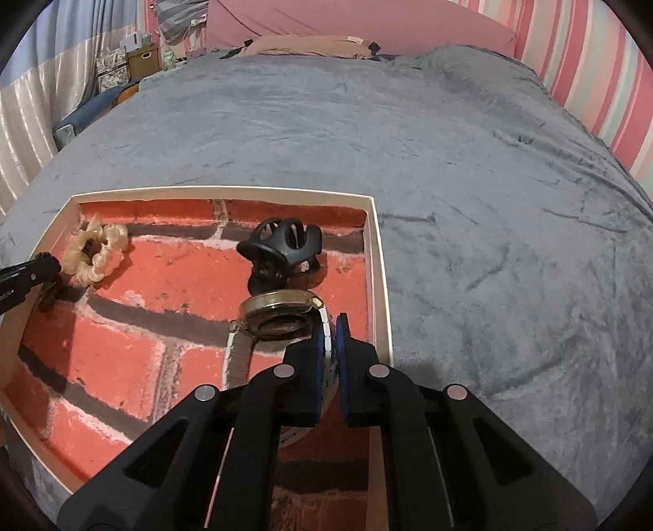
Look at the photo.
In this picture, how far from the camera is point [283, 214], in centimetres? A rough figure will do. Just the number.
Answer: 19
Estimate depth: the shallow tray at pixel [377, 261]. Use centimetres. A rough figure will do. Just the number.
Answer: 15
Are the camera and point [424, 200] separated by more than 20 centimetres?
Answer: Yes.
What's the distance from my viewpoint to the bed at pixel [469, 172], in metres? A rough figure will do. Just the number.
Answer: 0.29
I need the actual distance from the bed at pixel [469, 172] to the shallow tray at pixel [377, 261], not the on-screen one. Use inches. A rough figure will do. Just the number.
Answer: 10
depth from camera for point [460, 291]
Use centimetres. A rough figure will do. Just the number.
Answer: 18
